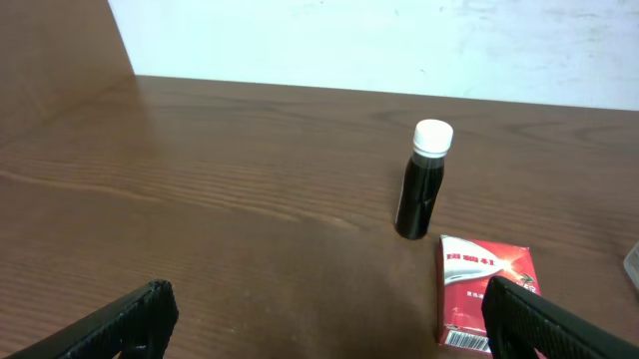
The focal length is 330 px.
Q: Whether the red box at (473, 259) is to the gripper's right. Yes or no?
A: yes
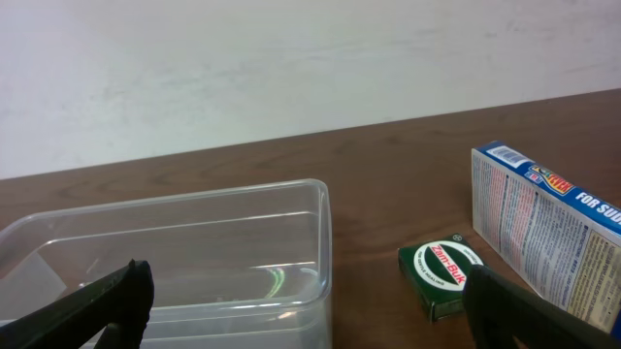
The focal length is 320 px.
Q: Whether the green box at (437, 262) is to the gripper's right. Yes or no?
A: yes
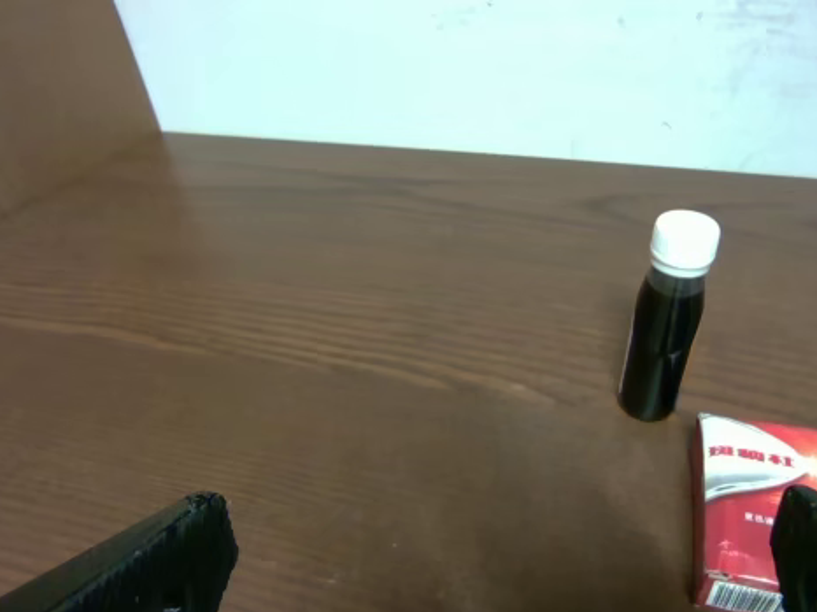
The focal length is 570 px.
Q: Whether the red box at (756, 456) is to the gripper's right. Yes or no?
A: yes
